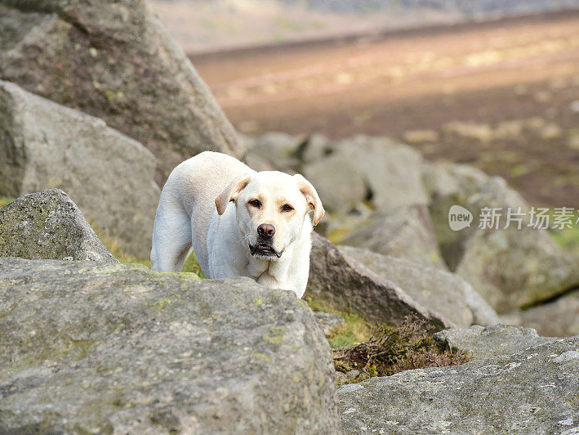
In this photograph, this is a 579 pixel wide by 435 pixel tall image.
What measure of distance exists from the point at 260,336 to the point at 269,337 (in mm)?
49

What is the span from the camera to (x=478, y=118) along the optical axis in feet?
131

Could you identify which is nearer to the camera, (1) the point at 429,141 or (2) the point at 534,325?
(2) the point at 534,325

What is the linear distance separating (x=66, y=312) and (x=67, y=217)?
1639mm

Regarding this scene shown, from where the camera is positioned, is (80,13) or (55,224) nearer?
(55,224)

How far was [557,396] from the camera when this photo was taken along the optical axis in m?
4.43

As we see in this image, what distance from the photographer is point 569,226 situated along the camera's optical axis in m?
19.8

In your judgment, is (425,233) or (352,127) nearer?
(425,233)

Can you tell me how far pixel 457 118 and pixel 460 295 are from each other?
32.6 meters

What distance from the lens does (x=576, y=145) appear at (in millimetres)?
30434

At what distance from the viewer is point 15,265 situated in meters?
4.39

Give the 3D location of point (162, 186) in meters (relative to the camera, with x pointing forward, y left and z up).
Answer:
(11.55, 2.16, 0.53)

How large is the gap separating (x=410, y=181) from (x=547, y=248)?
25.8ft

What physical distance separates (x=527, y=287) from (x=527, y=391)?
10115 millimetres

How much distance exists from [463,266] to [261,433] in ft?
36.8

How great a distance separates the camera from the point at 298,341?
3648 mm

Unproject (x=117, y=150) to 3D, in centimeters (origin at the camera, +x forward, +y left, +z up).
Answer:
(1023, 259, 101)

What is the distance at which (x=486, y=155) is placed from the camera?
1208 inches

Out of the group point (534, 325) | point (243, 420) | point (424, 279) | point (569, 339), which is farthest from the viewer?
point (534, 325)

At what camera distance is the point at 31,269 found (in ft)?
14.1

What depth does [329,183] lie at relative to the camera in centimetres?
2000

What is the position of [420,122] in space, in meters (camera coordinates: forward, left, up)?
(41.01, -7.94, 5.78)

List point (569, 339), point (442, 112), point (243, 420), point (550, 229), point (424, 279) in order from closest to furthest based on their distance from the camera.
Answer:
point (243, 420) → point (569, 339) → point (424, 279) → point (550, 229) → point (442, 112)
